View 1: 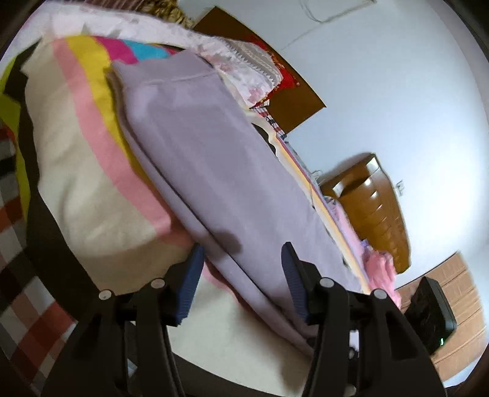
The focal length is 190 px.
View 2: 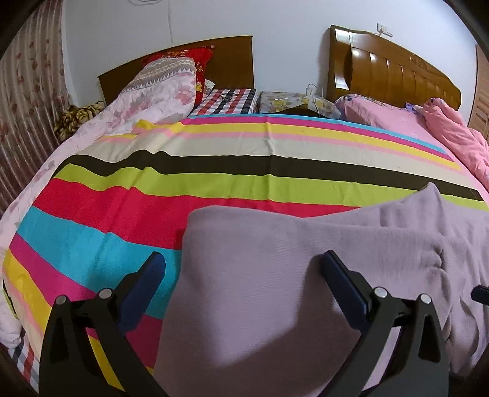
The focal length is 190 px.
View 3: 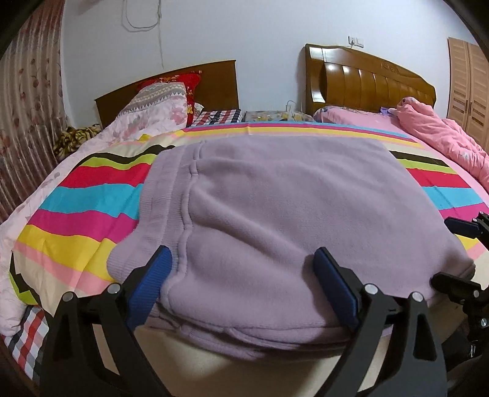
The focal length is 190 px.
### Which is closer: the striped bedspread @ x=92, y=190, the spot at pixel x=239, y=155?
the spot at pixel x=239, y=155

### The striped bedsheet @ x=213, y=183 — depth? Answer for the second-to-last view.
22.3 centimetres

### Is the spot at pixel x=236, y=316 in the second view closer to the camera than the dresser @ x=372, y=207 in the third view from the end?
yes

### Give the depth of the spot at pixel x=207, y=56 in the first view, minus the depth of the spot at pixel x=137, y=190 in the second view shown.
74.7 centimetres

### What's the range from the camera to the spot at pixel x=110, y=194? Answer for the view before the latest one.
19.9 centimetres

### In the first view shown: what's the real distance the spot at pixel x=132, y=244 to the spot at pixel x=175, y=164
6.8 centimetres

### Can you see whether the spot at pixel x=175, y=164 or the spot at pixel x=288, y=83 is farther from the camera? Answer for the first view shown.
the spot at pixel x=288, y=83

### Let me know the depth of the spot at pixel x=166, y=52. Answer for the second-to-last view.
106.7 centimetres

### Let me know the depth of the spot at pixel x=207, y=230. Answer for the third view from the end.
13.9 centimetres

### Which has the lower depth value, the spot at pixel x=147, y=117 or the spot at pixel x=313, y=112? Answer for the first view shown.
the spot at pixel x=147, y=117

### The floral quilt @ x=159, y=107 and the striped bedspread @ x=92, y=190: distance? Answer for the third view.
106.0 centimetres

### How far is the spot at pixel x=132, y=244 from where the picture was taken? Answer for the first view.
10.8 centimetres

